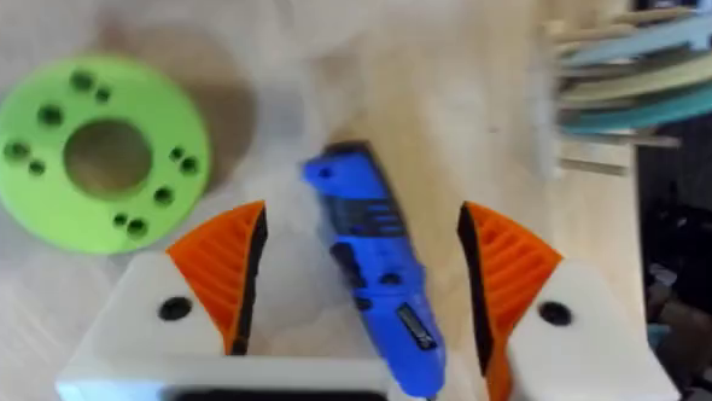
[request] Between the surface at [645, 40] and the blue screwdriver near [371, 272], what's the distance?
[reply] 0.232m
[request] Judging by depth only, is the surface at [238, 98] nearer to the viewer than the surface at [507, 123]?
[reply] yes
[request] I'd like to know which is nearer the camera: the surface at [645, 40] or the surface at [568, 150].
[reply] the surface at [645, 40]
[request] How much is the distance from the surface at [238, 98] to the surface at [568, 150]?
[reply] 0.303m
